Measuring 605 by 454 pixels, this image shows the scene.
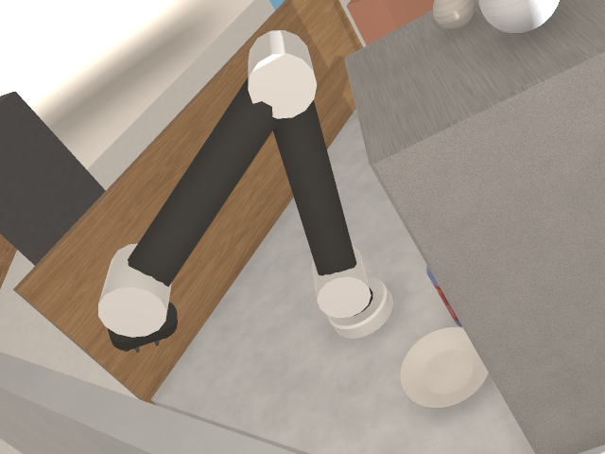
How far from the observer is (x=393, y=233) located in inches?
48.91

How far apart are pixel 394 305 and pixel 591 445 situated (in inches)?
16.54

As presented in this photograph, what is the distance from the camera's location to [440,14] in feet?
1.919

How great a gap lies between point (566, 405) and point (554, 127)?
36.2 centimetres

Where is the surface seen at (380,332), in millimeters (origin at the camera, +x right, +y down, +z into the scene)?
(135, 182, 1062)

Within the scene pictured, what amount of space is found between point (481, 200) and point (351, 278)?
0.500 m

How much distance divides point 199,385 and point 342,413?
0.350 meters

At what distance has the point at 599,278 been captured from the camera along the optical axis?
0.580m

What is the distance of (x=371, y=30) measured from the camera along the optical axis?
6.712 feet

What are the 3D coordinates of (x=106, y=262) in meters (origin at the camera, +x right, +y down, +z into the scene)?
(-0.372, 0.067, 1.181)

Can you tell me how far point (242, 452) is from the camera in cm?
24.0

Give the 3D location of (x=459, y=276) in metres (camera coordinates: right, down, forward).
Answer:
(0.147, 0.046, 0.572)

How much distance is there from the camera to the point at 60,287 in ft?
3.660

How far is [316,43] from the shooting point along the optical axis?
161.3cm

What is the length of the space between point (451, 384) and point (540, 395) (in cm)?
23.7

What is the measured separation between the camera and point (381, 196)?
135.9cm

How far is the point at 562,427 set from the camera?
71.5 centimetres

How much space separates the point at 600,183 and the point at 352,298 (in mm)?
564
